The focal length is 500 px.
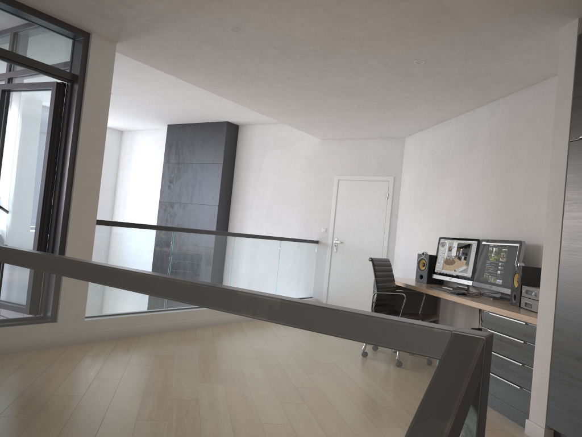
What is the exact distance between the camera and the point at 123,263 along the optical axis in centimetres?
489

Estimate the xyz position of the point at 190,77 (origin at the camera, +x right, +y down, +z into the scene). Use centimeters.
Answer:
(-107, -150, 536)

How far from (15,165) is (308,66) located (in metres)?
2.81

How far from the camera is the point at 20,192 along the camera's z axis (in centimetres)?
447

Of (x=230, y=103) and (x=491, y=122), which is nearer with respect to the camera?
(x=491, y=122)

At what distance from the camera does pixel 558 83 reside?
3345 millimetres

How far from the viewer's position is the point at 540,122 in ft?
14.4

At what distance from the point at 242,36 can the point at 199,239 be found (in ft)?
8.08

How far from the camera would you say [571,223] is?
10.2 ft

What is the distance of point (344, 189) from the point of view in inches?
304

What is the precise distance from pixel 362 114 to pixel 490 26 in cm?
277

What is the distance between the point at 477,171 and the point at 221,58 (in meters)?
2.86

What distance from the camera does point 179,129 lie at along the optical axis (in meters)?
9.40

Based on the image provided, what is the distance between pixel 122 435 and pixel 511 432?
2.88 meters

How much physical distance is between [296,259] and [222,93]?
9.06 feet

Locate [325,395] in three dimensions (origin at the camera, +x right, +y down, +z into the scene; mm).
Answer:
(65, 331, 947)

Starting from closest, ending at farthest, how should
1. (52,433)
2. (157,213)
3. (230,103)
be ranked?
(52,433) → (230,103) → (157,213)

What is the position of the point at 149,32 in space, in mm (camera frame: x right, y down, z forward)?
(-1184, -1555, 4209)

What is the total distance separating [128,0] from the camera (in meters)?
3.64

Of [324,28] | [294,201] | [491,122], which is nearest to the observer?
[324,28]

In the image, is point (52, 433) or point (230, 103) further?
point (230, 103)

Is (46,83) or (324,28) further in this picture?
(46,83)

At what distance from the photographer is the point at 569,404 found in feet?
9.74
